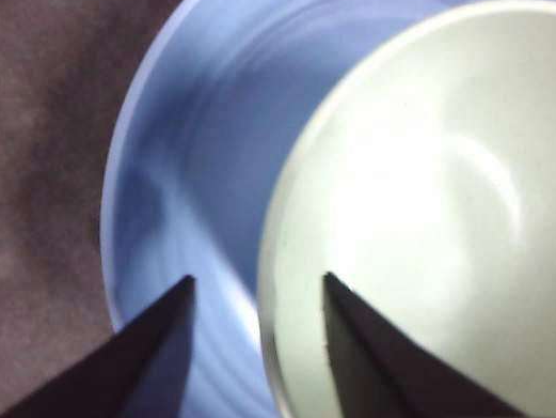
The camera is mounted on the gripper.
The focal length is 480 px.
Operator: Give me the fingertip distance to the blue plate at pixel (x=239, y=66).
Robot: That's about 0.074 metres.
